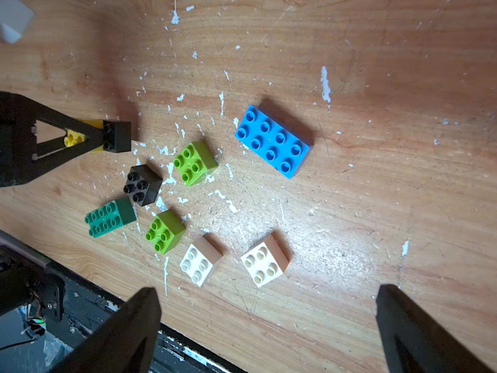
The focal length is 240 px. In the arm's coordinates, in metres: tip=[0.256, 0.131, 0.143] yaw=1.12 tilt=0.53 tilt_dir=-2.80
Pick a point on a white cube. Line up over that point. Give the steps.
White cube: pixel (266, 263)
Where the gripper would land: (325, 208)
Gap right in the image ≈ -0.050 m
Gap up in the image ≈ -0.049 m
Image right, in the arm's axes = (cos(yaw), sin(yaw)) = (cos(1.12), sin(1.12)) = (0.436, 0.900)
Image up, in the arm's axes = (-sin(yaw), cos(yaw)) = (-0.900, 0.436)
Move = gap right × image right + gap up × image up = -0.050 × (0.436, 0.900) + (-0.049) × (-0.900, 0.436) = (0.022, -0.066) m
Goal = tip + move = (0.256, 0.131) + (0.022, -0.066) = (0.278, 0.065) m
Length of the move = √(0.022² + (-0.066)²) = 0.070 m
Already lined up (within 0.02 m)? 0.070 ≥ 0.02, so no
